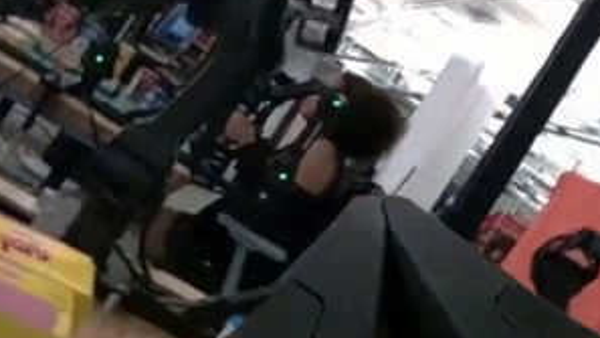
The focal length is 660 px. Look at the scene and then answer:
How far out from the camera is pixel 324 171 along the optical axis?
2046mm

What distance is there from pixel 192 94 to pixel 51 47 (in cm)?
150.5

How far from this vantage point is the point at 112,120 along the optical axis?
5.994 feet

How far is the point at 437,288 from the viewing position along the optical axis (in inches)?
2.91

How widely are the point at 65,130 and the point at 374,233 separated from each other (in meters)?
1.733

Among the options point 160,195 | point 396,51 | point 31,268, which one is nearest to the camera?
point 31,268

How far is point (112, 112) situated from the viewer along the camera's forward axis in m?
1.874

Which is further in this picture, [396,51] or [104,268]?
[396,51]

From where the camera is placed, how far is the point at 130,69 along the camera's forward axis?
2.230 m

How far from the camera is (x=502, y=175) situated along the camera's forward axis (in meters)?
0.804

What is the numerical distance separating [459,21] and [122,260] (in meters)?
4.920

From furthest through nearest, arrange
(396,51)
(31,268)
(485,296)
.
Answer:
(396,51), (31,268), (485,296)

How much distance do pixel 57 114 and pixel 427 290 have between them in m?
1.747

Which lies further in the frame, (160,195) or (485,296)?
(160,195)

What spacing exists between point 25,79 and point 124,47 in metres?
0.521

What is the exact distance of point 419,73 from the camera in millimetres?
5336

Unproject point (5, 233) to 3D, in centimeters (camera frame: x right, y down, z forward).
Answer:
(-12.9, 2.8, 29.6)

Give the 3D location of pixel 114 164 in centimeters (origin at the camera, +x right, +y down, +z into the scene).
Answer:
(-20.0, -0.6, 71.6)

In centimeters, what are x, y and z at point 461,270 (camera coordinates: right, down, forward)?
(1.9, 1.2, 7.8)

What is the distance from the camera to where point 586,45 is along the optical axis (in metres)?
0.792

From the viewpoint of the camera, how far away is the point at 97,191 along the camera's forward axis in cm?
73.2

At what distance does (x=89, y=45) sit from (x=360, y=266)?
6.983 ft
